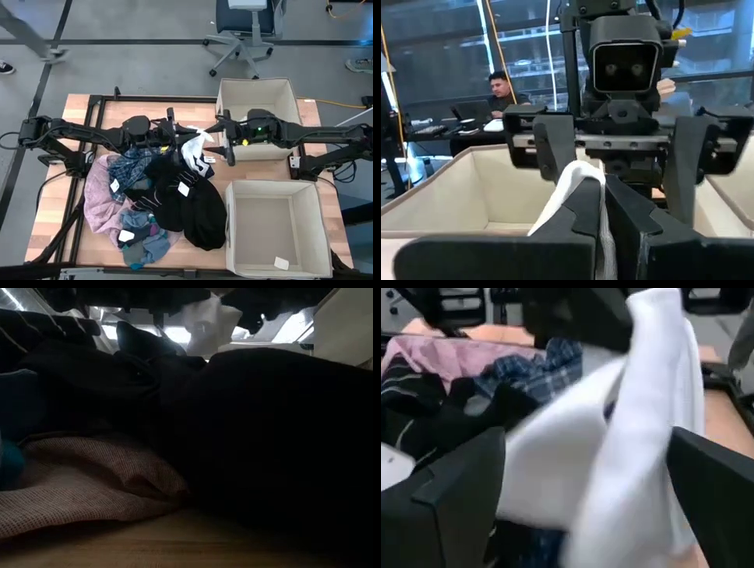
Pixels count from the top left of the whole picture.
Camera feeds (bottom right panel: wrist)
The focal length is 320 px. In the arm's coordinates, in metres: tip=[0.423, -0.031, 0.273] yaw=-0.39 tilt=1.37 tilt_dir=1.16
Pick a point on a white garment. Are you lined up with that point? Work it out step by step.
White garment: pixel (636, 401)
Spot straight below the gripper: (587, 445)
Gap right in the picture ≈ 0.012 m
Gap up in the picture ≈ 0.000 m
Picture right, in the arm's axes = (cos(yaw), sin(yaw)) = (cos(-0.39), sin(-0.39)) = (0.925, -0.380)
Picture up, in the arm's axes = (-sin(yaw), cos(yaw)) = (0.380, 0.925)
Move = gap right * picture right + gap up * picture up = 0.012 * (0.925, -0.380) + 0.000 * (0.380, 0.925) = (0.011, -0.005) m
Goal = tip + move = (0.423, -0.031) + (0.011, -0.005) = (0.434, -0.036) m
Length of the move = sqrt(0.011^2 + (-0.005)^2) = 0.012 m
Lined up (within 0.02 m)? 0.012 < 0.02, so yes
